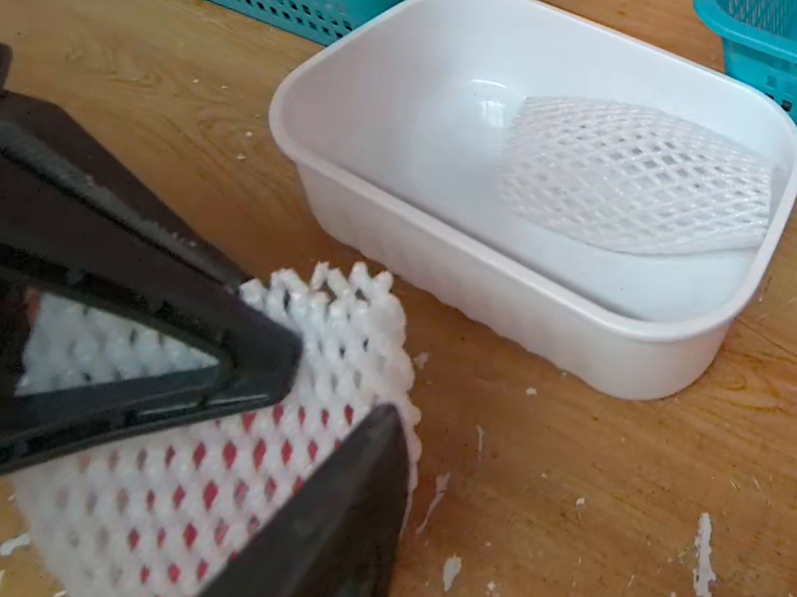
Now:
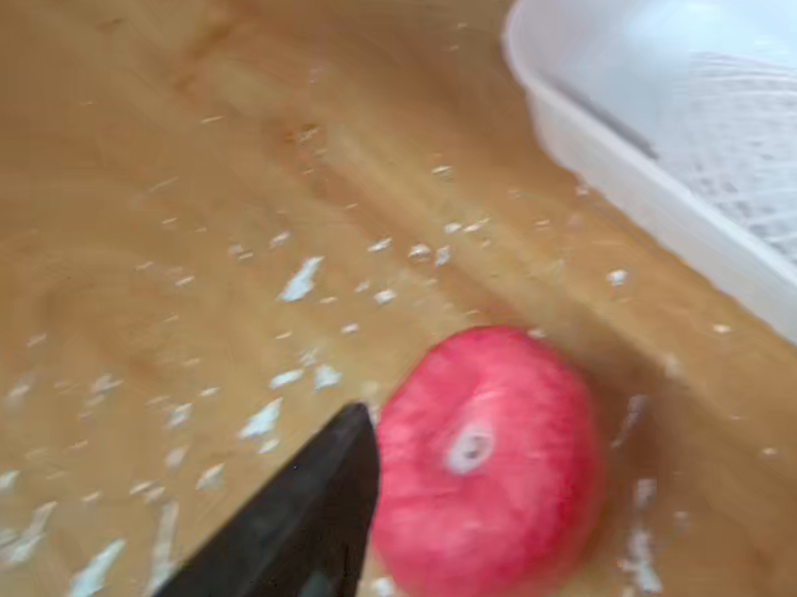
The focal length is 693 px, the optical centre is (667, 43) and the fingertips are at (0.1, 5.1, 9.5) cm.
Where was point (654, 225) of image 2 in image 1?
[434, 283]
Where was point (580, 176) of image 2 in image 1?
[357, 249]
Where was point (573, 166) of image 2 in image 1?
[349, 239]
